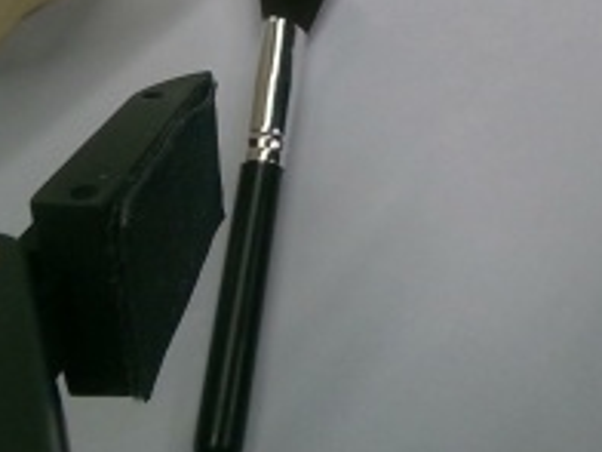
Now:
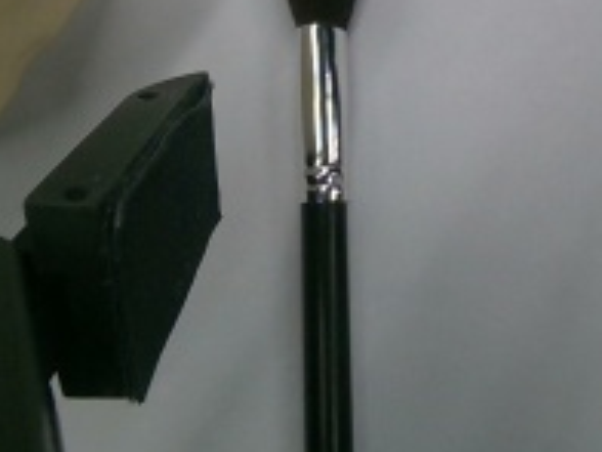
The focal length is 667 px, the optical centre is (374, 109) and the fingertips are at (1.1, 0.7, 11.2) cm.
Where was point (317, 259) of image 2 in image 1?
[245, 213]
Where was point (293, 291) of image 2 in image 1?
[218, 246]
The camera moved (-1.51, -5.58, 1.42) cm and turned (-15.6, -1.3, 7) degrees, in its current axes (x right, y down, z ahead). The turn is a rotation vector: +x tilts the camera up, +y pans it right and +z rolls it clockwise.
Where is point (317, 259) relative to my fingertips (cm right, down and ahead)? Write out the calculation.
In image 1: (245, 213)
Lens distortion: small
Corrected for the turn = (245, 213) rotated by (15.6, 1.3, -7) degrees = (264, 44)
Parallax in y = 44 - 259 = -215 px
Pixels from centre = 44 - 109 = -65 px
Depth = (focal length × move down - pixels from centre × move ahead) / parallax = (667 × (-5.58) - (-65) × 1.42) / (-215) = (-3721.86 - (-92.3)) / (-215) = -3629.56 / (-215) = 16.9 cm
Right of the camera = (x - centre x) × depth / focal length = (317 - 374) × 16.9 / 667 = -1.4 cm
Down from the camera = (y - centre y) × depth / focal length = (259 - 109) × 16.9 / 667 = 3.8 cm
Offset = (right, down, depth) - fingertips = (-1.4, 3.8, 16.9) - (1.1, 0.7, 11.2) = (-2.5, 3.1, 5.7) cm
Would the fingertips close on that exact spot? no
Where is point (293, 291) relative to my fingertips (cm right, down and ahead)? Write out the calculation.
In image 1: (218, 246)
Lens distortion: small
Corrected for the turn = (218, 246) rotated by (15.6, 1.3, -7) degrees = (244, 79)
Parallax in y = 79 - 291 = -212 px
Pixels from centre = 79 - 109 = -30 px
Depth = (focal length × move down - pixels from centre × move ahead) / parallax = (667 × (-5.58) - (-30) × 1.42) / (-212) = (-3721.86 - (-42.6)) / (-212) = -3679.26 / (-212) = 17.4 cm
Right of the camera = (x - centre x) × depth / focal length = (293 - 374) × 17.4 / 667 = -2.1 cm
Down from the camera = (y - centre y) × depth / focal length = (291 - 109) × 17.4 / 667 = 4.7 cm
Offset = (right, down, depth) - fingertips = (-2.1, 4.7, 17.4) - (1.1, 0.7, 11.2) = (-3.2, 4.0, 6.2) cm
Would the fingertips close on that exact spot? no
